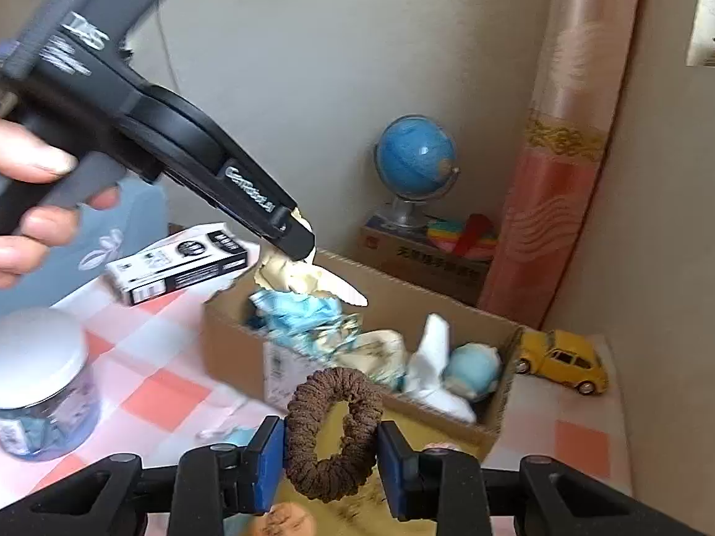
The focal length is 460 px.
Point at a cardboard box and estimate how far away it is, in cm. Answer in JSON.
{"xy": [242, 358], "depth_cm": 33.6}
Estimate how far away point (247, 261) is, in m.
0.525
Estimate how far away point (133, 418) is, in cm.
32.5
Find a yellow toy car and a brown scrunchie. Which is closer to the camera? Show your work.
Yellow toy car: at (565, 358), depth ≈ 41.4 cm
Brown scrunchie: at (331, 478), depth ≈ 12.6 cm
Comparison: 12.6 < 41.4
Answer: brown scrunchie
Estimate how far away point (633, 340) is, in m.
0.436
